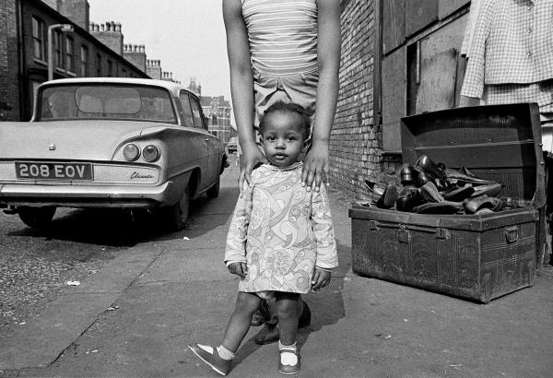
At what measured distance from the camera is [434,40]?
5.54 meters

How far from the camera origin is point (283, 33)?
235 centimetres

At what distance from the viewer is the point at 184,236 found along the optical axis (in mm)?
5477

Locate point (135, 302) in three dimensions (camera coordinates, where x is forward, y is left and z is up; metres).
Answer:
(3.16, 0.92, -0.75)

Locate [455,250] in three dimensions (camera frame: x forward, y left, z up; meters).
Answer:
(3.05, -1.14, -0.39)

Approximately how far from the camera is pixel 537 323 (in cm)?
272

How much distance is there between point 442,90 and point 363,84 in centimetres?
255

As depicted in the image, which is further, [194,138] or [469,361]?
[194,138]

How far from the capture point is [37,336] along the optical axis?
8.55ft

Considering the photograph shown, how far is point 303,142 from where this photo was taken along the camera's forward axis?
2178 mm

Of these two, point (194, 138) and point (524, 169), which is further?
point (194, 138)

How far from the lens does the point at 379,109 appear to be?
6984mm

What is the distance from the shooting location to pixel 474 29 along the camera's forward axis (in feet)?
13.5

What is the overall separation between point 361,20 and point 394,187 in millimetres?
5063

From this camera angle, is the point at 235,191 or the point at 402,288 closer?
the point at 402,288

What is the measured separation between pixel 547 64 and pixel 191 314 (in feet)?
10.6

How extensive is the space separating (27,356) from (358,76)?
22.5ft

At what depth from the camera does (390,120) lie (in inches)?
262

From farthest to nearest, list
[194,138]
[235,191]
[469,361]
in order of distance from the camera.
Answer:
[235,191] → [194,138] → [469,361]

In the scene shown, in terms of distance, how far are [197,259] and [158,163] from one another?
1074mm

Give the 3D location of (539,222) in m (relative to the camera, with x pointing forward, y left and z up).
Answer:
(3.59, -1.96, -0.25)

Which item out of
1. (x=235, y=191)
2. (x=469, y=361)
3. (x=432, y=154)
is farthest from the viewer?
(x=235, y=191)

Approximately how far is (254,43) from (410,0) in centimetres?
438
